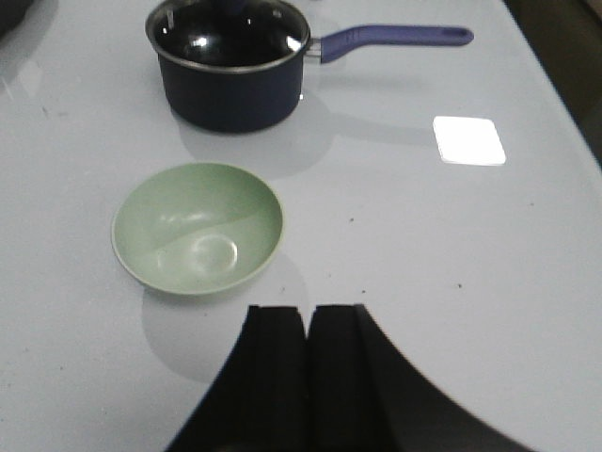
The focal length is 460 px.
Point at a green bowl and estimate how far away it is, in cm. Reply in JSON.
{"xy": [198, 230], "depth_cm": 43.7}
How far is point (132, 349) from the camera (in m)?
0.36
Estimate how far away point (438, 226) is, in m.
0.46
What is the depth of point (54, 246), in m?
0.41
